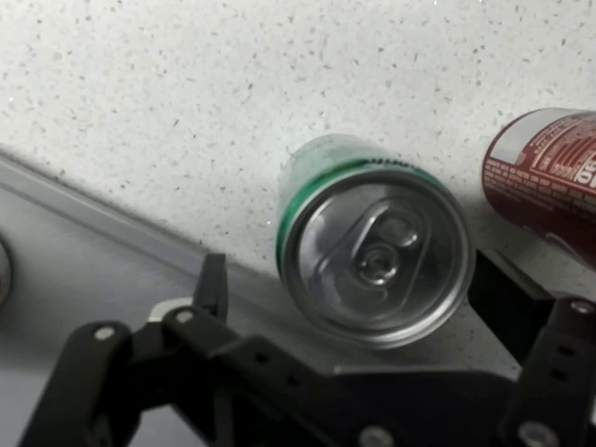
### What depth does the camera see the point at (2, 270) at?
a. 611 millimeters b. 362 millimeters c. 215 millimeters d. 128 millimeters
c. 215 millimeters

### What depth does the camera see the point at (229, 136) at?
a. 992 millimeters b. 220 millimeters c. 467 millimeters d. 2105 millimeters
b. 220 millimeters

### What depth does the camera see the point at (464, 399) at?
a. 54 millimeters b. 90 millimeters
b. 90 millimeters

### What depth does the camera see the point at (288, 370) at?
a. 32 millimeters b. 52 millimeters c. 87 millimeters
c. 87 millimeters

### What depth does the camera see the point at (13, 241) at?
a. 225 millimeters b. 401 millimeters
a. 225 millimeters

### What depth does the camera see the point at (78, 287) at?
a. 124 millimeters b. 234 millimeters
b. 234 millimeters

